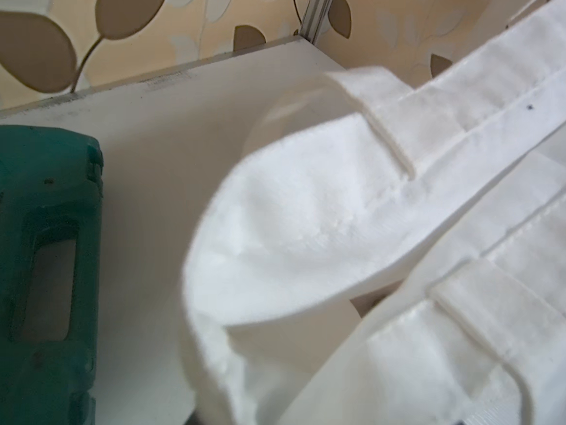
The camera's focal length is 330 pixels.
Pixel <535, 162> appears at a camera distance of 118 mm.
Pixel <54, 1> appears at a camera distance of 345 mm.
Pixel <121, 85> appears at a camera distance of 426 mm.
Pixel <137, 54> appears at a camera distance of 449 mm.
Pixel <4, 239> appears at a camera distance of 226 mm.
